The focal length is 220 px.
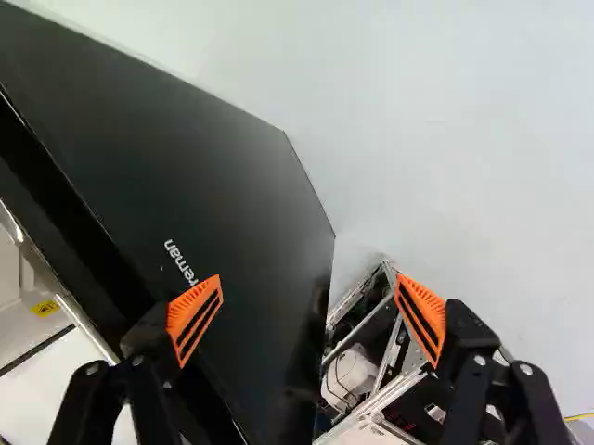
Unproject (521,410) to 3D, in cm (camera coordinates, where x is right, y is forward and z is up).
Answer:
(9.1, 8.9, -7.6)

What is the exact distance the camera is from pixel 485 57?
2.206 ft

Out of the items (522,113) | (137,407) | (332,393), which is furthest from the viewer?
(522,113)

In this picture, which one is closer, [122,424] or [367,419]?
[367,419]

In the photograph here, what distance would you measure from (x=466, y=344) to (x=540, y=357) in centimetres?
134.4

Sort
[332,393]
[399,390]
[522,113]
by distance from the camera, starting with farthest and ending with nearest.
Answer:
[522,113]
[332,393]
[399,390]

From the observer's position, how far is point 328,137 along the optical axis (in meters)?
0.817

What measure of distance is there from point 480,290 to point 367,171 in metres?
0.665

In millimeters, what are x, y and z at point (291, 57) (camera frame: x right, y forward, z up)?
(-48, 759, 606)

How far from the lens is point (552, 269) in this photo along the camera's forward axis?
819 millimetres

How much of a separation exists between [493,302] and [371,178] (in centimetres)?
71.4

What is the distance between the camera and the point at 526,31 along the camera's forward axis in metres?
0.634

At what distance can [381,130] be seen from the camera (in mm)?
781

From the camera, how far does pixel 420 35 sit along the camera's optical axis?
68.5cm

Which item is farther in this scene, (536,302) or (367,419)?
(536,302)

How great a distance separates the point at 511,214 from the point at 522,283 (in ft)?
0.952

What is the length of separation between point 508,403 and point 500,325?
113.7 cm

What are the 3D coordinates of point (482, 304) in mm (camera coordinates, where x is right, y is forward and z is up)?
(726, 903, -298)

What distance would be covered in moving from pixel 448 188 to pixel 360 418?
0.762m

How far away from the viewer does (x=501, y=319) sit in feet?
2.981

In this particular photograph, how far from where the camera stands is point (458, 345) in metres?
0.110

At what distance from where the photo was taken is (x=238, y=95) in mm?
822

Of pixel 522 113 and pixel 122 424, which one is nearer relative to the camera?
pixel 522 113
